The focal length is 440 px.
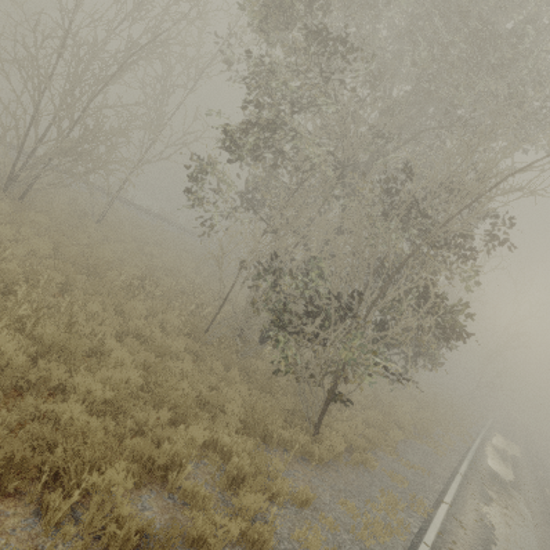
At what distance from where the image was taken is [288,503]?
8221 mm

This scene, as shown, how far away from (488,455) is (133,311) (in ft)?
62.9

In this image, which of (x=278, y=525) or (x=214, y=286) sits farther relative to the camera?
(x=214, y=286)

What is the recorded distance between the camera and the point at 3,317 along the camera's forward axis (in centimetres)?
764

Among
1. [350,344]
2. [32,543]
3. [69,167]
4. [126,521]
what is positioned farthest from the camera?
[69,167]

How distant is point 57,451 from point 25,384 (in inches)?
77.5

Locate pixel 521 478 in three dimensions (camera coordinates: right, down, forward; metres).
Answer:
(11.60, 9.36, 20.74)

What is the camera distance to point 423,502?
11258mm

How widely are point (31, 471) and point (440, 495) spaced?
10.7m

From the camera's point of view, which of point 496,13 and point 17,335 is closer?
point 17,335

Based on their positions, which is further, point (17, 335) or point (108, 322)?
point (108, 322)

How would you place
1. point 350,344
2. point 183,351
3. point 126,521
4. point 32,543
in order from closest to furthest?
point 32,543 → point 126,521 → point 350,344 → point 183,351

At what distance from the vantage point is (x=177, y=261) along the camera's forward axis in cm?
2341

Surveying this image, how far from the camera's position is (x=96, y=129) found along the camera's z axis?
17.5 metres

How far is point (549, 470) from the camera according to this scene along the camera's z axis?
29014 millimetres

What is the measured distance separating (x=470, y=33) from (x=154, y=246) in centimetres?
1783

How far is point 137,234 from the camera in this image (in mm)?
25785

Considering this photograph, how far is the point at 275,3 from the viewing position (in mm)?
10670

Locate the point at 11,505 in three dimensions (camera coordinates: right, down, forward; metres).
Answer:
(-2.66, 2.32, 5.43)

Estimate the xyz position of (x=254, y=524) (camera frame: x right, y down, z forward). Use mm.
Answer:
(-195, 3329, 6687)

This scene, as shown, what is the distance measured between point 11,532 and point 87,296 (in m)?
6.87

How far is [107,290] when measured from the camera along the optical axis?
12993 mm
